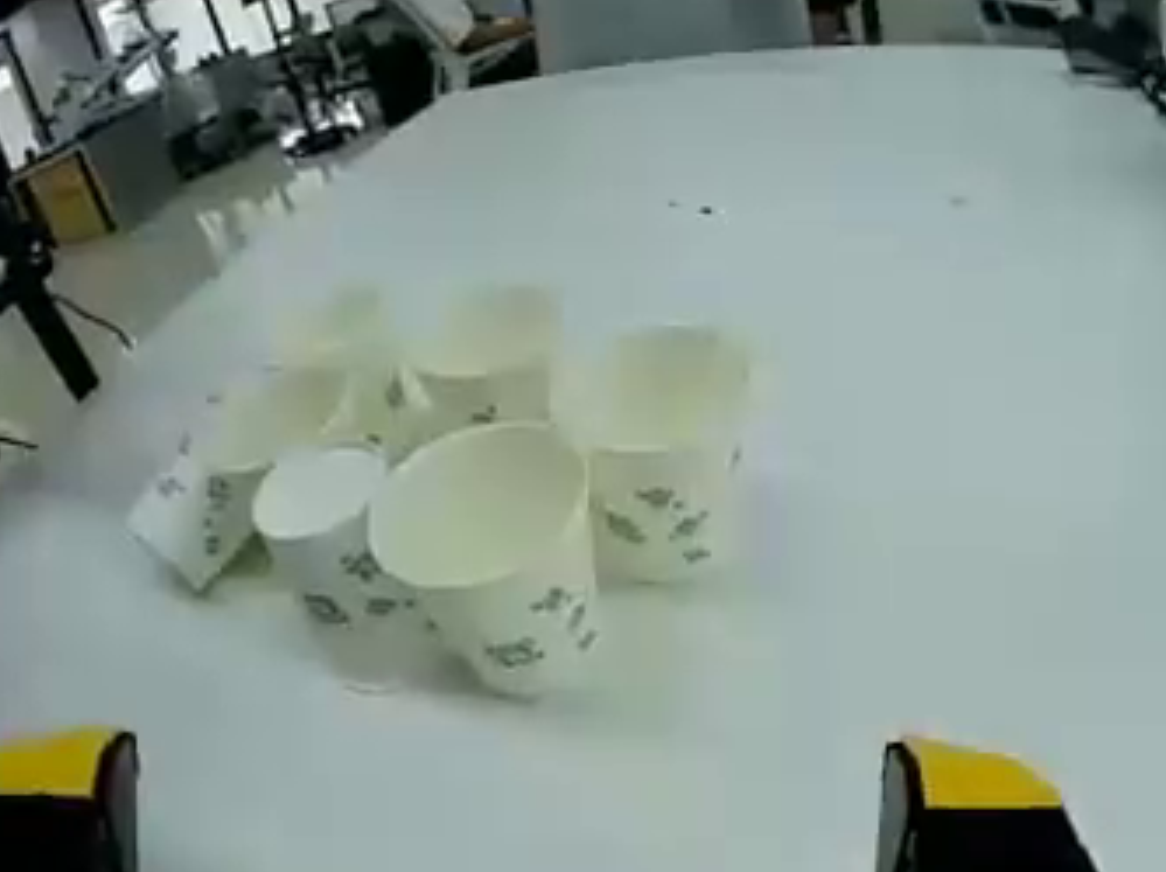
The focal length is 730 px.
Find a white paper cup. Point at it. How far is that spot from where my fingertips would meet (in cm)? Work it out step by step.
Where the fingertips would meet: at (566, 693), depth ~ 12.8 cm
White paper cup: at (481, 516), depth ~ 24.2 cm
Forward = object depth - fingertip depth = 24.2 - 12.8 = 11.4 cm
Right of the fingertips ~ -1.9 cm
Down from the fingertips ~ -1.4 cm
Straight-line distance = sqrt(forward**2 + right**2 + down**2) = sqrt(11.4**2 + (-1.9)**2 + (-1.4)**2) = 11.6 cm
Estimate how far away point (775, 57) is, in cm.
92.2
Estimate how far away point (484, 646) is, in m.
0.230
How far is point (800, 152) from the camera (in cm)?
61.3
